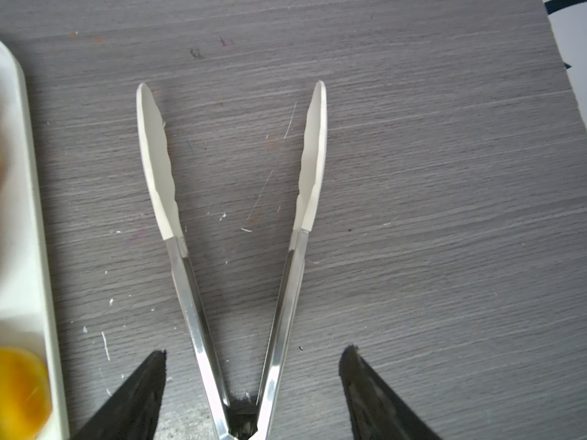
<question>Of the two, point 504,397 and point 269,326, which is closest to the camera?</question>
<answer>Point 504,397 and point 269,326 differ in depth, and the closer of them is point 269,326.</answer>
<question>From where this photo was taken, how far away is point 386,129?</question>
<answer>From the look of it, point 386,129 is 19.9 cm from the camera.</answer>
<question>Point 103,343 and point 501,37: which is further from the camera?</question>
<answer>Between point 103,343 and point 501,37, the more distant from the lens is point 501,37.</answer>
<question>Which sits in front relative to the camera, point 99,136 or point 540,136?</question>
<answer>Measured from the camera, the closer of point 99,136 and point 540,136 is point 99,136.</answer>
